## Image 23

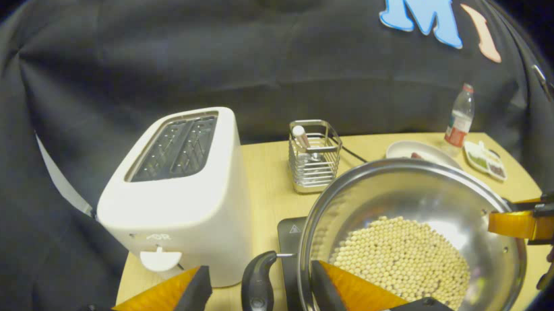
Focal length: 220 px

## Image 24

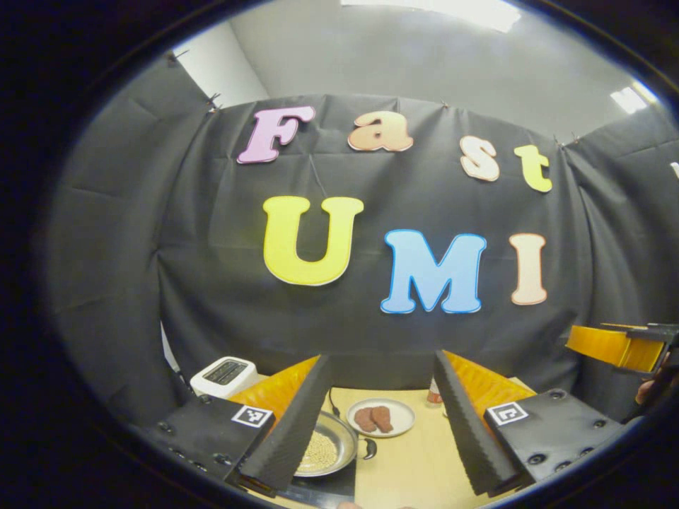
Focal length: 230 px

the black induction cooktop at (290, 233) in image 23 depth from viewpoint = 25.3 centimetres
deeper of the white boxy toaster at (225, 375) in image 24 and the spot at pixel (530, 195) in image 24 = the spot at pixel (530, 195) in image 24
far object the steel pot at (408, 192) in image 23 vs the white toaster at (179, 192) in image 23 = the steel pot
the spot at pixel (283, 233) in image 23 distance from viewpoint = 25.4 centimetres
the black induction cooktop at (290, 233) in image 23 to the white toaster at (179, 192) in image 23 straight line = 16.4 centimetres
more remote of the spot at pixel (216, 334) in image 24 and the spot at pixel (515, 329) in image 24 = the spot at pixel (216, 334) in image 24
